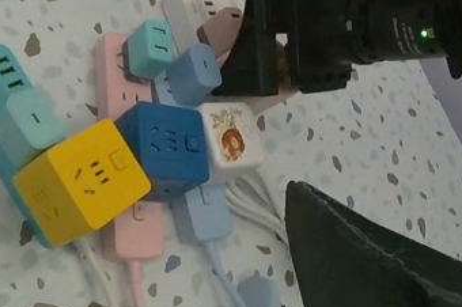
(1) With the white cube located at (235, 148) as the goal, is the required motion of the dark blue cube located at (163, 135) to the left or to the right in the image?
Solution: right
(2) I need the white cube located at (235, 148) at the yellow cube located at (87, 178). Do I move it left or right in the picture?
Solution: left
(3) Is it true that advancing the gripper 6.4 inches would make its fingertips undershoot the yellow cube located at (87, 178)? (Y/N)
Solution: N
